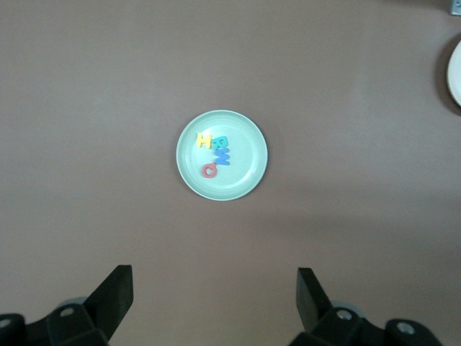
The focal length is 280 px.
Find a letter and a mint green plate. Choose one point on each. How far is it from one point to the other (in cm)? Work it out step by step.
Letter: at (212, 166), depth ≈ 63.6 cm
Mint green plate: at (239, 172), depth ≈ 63.8 cm
Offset across the image ≈ 6.4 cm
Depth offset = 63.8 − 63.6 = 0.2 cm
Straight-line distance = √(offset across the image² + depth offset²) = √(6.4² + 0.2²) = 6.4 cm
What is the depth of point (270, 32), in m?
0.612
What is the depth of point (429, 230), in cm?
66.5
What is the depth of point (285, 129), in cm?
63.5
